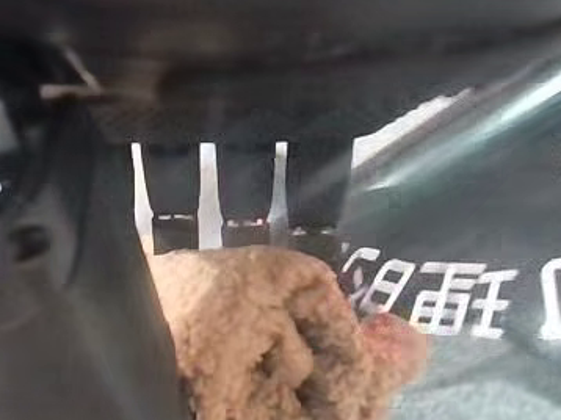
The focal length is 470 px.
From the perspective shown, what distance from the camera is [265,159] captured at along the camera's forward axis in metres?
0.12

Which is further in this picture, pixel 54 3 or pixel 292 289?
pixel 292 289

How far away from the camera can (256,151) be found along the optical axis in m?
0.12

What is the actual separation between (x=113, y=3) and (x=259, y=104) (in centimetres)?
2.2

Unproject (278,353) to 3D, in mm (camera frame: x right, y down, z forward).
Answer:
(0, 26, 83)

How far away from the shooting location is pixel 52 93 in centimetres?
5.1

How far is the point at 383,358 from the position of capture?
9.6 centimetres

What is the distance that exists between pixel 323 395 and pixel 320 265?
0.95 inches

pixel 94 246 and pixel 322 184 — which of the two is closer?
pixel 94 246

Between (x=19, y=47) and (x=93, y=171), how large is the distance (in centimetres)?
1.5

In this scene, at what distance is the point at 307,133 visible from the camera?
7.5 centimetres

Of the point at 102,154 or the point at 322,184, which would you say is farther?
the point at 322,184

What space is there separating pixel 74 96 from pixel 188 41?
0.01m

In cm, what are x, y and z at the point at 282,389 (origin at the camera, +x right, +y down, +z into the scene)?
(0.1, 3.2, 8.3)

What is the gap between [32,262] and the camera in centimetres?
4.6

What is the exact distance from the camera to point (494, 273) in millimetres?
171

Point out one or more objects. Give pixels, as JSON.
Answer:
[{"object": "cloth", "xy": [281, 383]}]

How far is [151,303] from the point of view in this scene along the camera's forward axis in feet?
0.21
